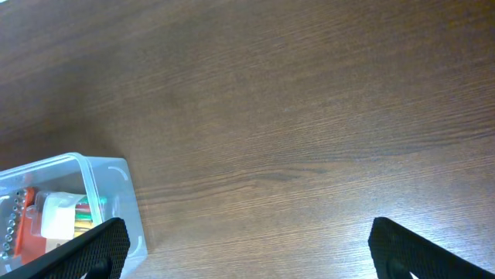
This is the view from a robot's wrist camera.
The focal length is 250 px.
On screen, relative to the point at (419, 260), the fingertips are higher.
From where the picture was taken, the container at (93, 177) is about 314mm away.
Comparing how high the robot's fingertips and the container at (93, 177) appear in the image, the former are lower.
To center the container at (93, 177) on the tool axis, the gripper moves 192mm left and 103mm down.
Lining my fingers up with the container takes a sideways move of 192mm left.
